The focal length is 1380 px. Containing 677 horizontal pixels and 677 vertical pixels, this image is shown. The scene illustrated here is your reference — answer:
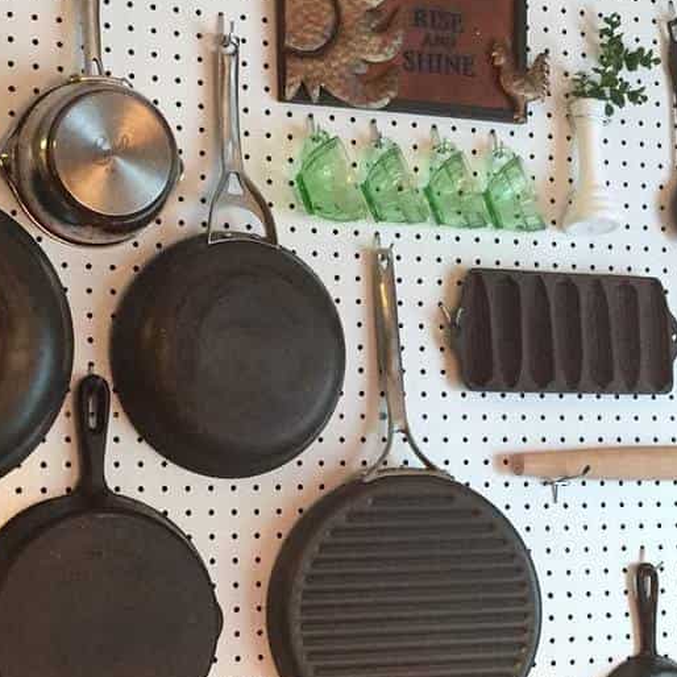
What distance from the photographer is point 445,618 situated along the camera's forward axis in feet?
4.84

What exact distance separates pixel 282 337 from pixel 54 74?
0.35 m

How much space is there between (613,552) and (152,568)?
1.85 feet

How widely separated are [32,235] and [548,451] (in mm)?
624

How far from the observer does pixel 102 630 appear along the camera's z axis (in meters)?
1.32

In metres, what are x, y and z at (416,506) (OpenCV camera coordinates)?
(0.08, 0.18, 1.48)

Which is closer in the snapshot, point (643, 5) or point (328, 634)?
point (328, 634)

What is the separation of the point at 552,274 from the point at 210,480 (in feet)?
1.57

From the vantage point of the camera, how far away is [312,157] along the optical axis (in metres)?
1.50

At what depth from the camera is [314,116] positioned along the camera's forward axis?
153cm

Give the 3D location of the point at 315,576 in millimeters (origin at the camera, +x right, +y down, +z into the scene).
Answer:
(-24, 246, 1421)

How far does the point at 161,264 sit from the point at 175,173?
9cm

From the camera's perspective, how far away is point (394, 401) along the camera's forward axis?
151cm

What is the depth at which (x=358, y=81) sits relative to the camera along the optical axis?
5.09 feet

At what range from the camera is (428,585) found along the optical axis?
1476mm

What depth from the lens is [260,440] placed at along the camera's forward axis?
1.41m

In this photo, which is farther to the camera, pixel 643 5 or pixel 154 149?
pixel 643 5

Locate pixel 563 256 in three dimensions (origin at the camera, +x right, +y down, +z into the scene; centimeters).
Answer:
(26, -10, 164)

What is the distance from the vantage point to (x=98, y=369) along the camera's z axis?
1391 mm

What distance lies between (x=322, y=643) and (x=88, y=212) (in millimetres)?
497
